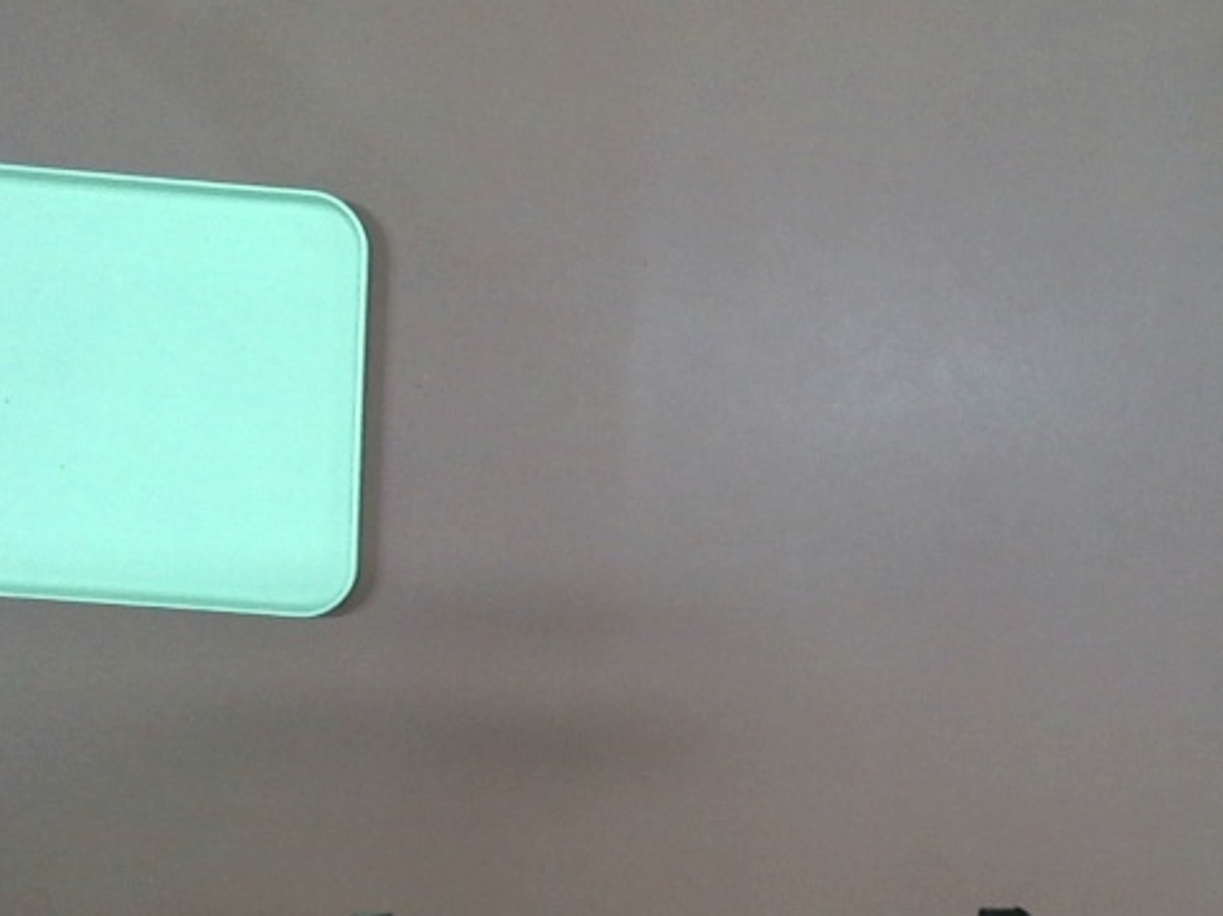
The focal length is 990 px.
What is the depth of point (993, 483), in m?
0.64
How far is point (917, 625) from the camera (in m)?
0.64
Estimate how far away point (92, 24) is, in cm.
59.4
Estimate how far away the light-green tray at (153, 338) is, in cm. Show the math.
Actual span ≈ 26.7 cm
Opposite edges: (136, 603), (155, 177)
Span in pixels = √((155 - 136)² + (603 - 177)²) = 426 px
Depth = focal length · actual span / span in pixels = 990 · 26.7 / 426 = 62.0 cm
